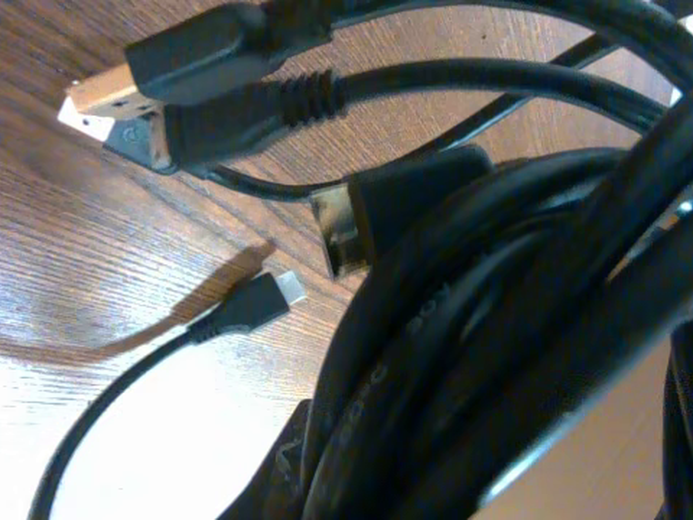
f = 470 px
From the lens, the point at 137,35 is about 0.134m away.
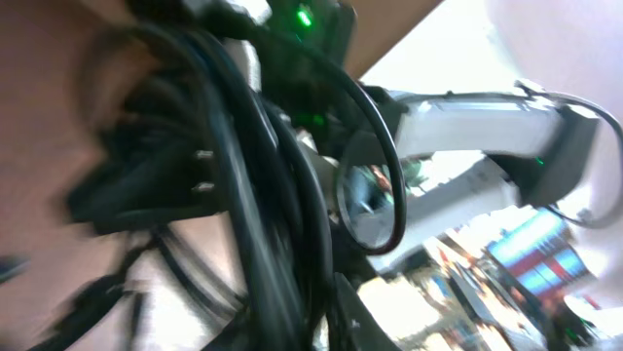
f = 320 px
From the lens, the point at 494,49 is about 2.739m away.
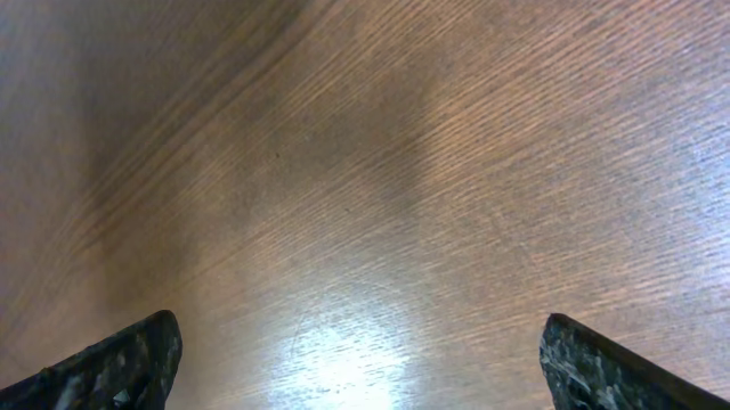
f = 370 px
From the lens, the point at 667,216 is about 0.143m away.
